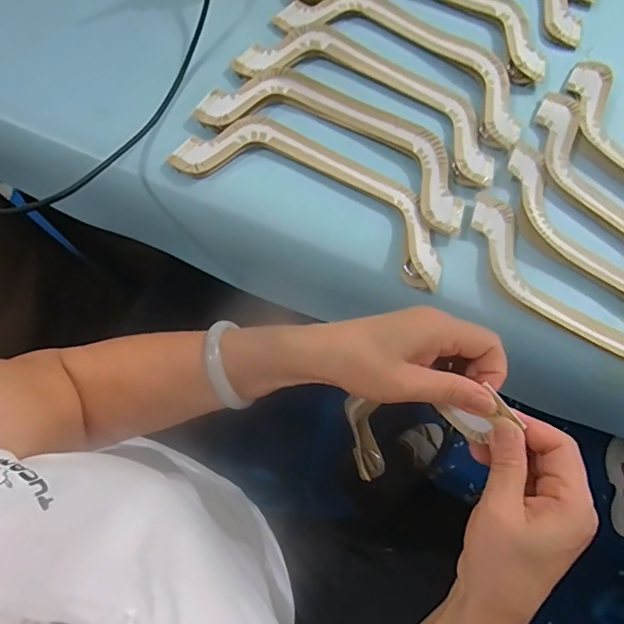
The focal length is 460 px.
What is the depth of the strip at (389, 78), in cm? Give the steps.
Edge pixels: (240, 54), (493, 178)
True size ≈ 27.2 cm
Size in pixels = √((493 − 240)² + (178 − 54)²) = 282 px
Depth = focal length × true size ÷ size in pixels = 460 × 27.2 ÷ 282 = 44.4 cm
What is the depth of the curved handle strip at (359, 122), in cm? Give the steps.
Edge pixels: (211, 92), (463, 208)
True size ≈ 26.2 cm
Size in pixels = √((463 − 211)² + (208 − 92)²) = 277 px
Depth = focal length × true size ÷ size in pixels = 460 × 26.2 ÷ 277 = 43.5 cm
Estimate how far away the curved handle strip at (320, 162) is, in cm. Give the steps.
Edge pixels: (178, 146), (440, 273)
True size ≈ 26.4 cm
Size in pixels = √((440 − 178)² + (273 − 146)²) = 291 px
Depth = focal length × true size ÷ size in pixels = 460 × 26.4 ÷ 291 = 41.7 cm
